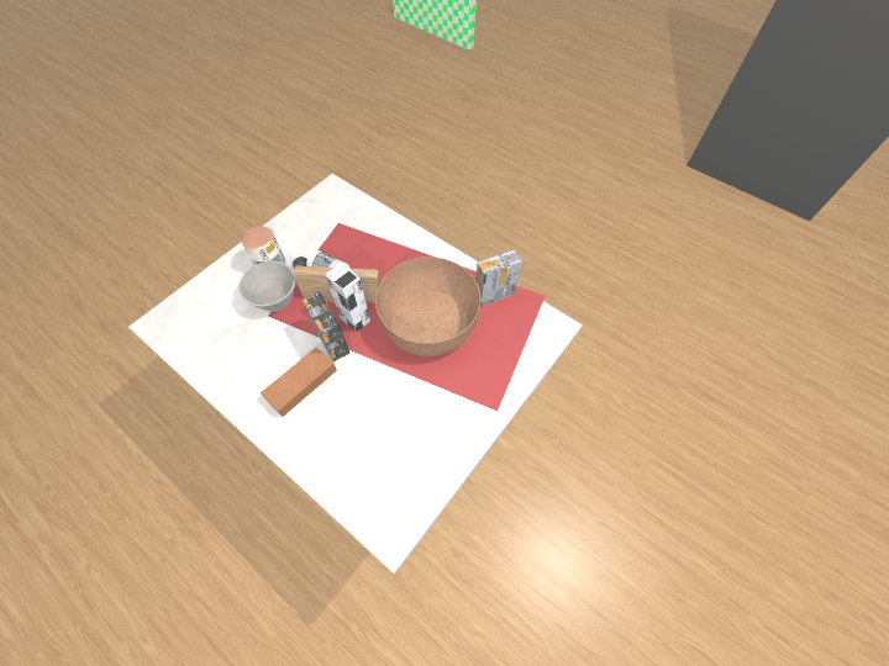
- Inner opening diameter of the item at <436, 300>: 224 mm
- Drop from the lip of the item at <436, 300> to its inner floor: 99 mm
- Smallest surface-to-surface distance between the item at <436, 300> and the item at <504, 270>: 17 mm
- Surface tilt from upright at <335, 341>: 0°
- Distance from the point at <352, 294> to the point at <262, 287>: 297 mm
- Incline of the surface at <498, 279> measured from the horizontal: 90°
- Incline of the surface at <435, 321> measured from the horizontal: 0°
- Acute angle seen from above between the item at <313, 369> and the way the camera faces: 43°
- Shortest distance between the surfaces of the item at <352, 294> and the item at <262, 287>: 107 mm
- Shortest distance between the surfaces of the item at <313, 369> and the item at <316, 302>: 9 mm
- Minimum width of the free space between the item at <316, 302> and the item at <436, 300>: 82 mm
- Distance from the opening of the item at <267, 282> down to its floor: 58 mm
